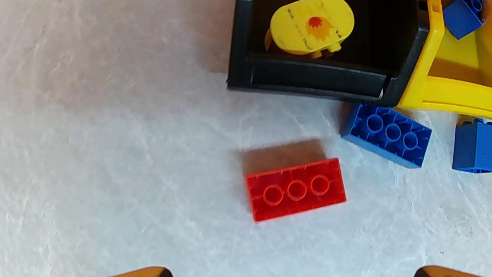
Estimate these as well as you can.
The yellow container at (467,91) sits, compared with the red brick at (294,189), to the right in the photo.
Left/right direction to push the yellow container at (467,91) to the blue brick at (387,134): left.
Vertical direction of the yellow container at (467,91) from the red brick at (294,189) in the frame: up
The yellow container at (467,91) is the target; the vertical direction the blue brick at (387,134) needs to travel in the image is up.
